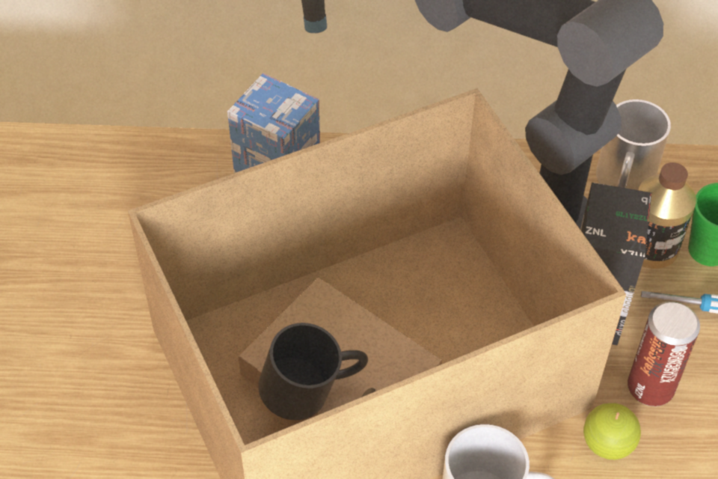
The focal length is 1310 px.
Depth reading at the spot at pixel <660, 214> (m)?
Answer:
1.47 m
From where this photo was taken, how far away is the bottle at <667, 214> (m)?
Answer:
1.47 m
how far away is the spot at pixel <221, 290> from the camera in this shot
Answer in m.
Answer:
1.48 m
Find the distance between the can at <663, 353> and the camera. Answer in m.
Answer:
1.35 m
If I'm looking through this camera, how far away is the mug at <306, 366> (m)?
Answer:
1.40 m
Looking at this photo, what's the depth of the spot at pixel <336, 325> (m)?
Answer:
1.45 m
